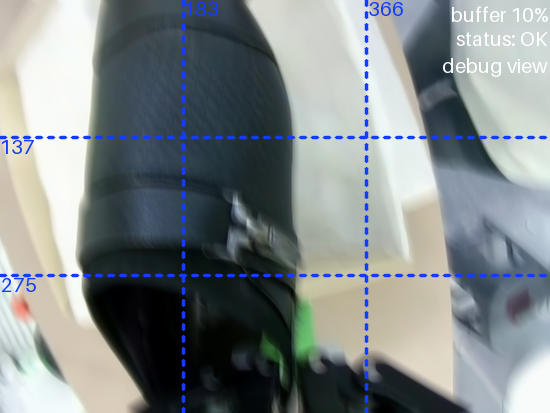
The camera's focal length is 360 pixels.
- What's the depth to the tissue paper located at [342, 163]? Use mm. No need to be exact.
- The camera is 318 millimetres from the tissue paper located at [342, 163].
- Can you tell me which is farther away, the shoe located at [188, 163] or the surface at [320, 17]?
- The surface at [320, 17] is the more distant one.
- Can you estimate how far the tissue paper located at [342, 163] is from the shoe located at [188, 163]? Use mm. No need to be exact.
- Looks like 228 millimetres.
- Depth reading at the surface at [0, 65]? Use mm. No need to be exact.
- About 332 millimetres.
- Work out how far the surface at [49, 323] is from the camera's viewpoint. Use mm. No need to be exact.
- 455 millimetres.
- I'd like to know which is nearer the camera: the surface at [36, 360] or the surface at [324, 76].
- The surface at [324, 76] is in front.
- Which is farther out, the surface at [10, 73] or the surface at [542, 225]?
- I think the surface at [542, 225].
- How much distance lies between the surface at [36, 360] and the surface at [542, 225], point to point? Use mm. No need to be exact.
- Roughly 1828 millimetres in a straight line.
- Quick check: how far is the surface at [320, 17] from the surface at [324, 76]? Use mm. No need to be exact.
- Around 57 millimetres.
